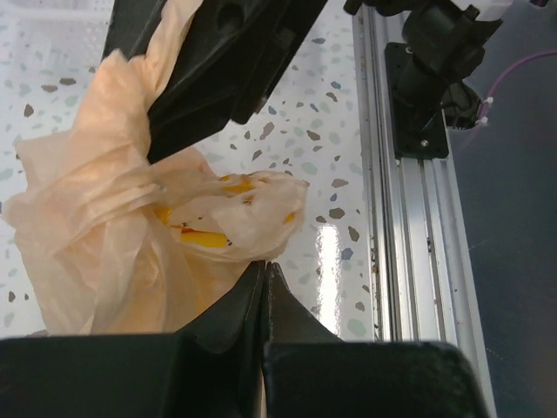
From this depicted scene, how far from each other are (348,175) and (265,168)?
10.3 centimetres

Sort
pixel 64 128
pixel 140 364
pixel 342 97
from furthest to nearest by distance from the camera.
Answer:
pixel 342 97 → pixel 64 128 → pixel 140 364

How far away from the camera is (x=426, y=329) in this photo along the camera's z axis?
1.157ft

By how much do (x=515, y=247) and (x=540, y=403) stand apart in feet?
0.533

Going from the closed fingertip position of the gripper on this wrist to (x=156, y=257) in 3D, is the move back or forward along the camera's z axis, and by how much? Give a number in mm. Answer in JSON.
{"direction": "back", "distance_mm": 45}

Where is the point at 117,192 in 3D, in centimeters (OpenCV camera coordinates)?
(-4.7, -0.5, 9.5)

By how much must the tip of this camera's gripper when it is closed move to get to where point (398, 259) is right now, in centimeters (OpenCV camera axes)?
(13.7, 2.9, 23.3)

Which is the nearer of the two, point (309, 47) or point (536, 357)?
point (536, 357)

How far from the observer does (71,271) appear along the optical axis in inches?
4.09

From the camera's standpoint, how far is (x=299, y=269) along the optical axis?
36.7cm

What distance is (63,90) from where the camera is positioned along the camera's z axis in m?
0.432

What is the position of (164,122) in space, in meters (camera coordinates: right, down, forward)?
(-0.043, -0.032, 0.121)

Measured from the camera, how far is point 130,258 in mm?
96

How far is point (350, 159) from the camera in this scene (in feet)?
1.414

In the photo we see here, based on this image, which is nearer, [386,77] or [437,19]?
[437,19]

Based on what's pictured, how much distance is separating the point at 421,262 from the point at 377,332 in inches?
3.75

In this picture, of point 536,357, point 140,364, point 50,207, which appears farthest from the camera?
point 536,357

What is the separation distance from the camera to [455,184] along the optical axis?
427 mm

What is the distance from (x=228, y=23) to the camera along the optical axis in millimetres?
105

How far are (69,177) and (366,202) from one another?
352 millimetres

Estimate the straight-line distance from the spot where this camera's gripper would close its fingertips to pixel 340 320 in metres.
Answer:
0.230

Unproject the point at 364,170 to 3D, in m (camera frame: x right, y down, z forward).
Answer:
(0.101, -0.052, 0.427)

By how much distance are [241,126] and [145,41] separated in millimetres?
337

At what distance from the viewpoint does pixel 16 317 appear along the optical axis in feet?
1.054

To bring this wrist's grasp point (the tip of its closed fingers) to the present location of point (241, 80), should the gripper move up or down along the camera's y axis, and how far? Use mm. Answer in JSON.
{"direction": "up", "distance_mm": 80}

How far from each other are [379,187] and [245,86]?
0.991ft

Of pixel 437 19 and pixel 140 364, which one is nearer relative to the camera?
pixel 140 364
